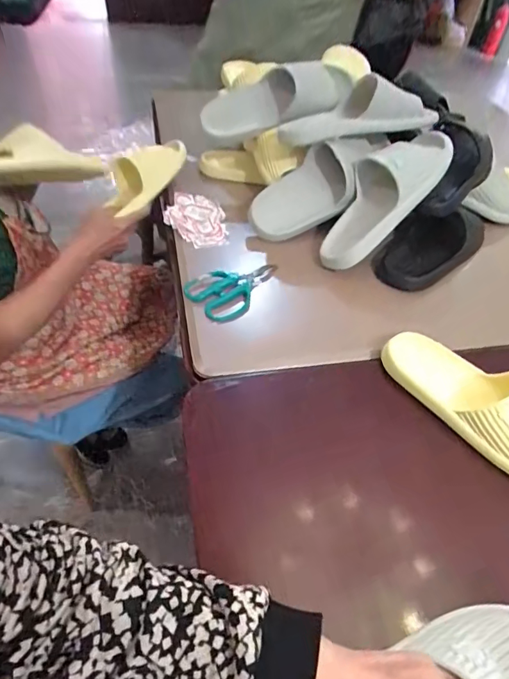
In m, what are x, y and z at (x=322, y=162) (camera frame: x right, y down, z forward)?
(0.113, -0.297, 0.758)

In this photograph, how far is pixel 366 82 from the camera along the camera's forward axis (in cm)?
70.4

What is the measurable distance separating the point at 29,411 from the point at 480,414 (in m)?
0.733

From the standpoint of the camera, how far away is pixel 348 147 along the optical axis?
0.721m

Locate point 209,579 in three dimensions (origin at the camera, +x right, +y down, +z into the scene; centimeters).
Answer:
(-3.3, 17.9, 33.8)

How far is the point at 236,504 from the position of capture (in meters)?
0.658

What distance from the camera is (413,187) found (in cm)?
67.1

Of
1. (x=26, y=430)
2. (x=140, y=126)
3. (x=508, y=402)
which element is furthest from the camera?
(x=140, y=126)

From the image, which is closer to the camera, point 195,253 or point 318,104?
point 195,253

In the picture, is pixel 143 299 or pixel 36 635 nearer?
pixel 36 635

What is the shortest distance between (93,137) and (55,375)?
1.500 m

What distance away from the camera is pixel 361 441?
60.6cm

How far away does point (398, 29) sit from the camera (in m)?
1.801

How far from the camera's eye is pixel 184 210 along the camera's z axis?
761mm

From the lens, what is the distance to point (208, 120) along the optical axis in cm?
79.7

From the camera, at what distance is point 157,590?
0.314 meters

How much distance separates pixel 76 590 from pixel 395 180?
2.102 ft

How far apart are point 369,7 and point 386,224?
1517mm

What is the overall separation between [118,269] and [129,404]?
353mm

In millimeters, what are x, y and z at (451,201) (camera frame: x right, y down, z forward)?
(309, -217, 710)

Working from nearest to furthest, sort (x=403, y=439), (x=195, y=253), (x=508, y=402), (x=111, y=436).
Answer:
(x=508, y=402)
(x=403, y=439)
(x=195, y=253)
(x=111, y=436)

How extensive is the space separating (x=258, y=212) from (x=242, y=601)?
593 millimetres

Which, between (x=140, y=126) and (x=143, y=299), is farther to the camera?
(x=140, y=126)
